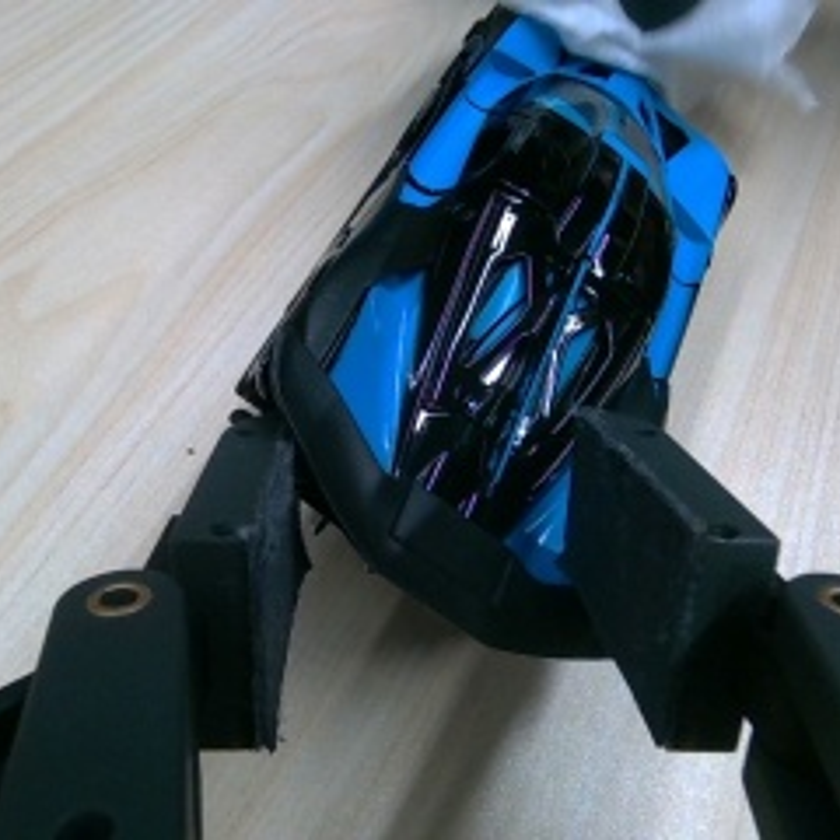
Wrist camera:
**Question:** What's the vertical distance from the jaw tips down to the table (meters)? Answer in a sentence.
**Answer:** The drop is 0.032 m.

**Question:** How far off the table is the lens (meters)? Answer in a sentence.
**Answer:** The camera is at 0.131 m.

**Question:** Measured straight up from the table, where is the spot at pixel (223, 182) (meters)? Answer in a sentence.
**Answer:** Its height is 0.000 m.

